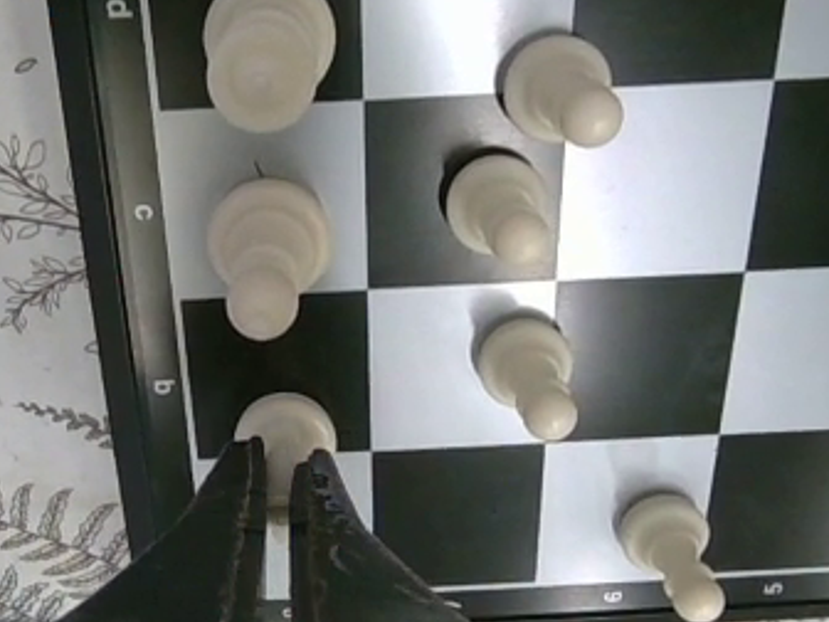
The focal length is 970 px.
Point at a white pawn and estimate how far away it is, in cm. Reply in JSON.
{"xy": [662, 531], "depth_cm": 17.5}
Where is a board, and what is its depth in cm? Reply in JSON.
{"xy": [810, 282], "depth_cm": 16.1}
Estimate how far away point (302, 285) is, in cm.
14.8
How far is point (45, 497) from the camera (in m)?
0.20
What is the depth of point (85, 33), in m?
0.14
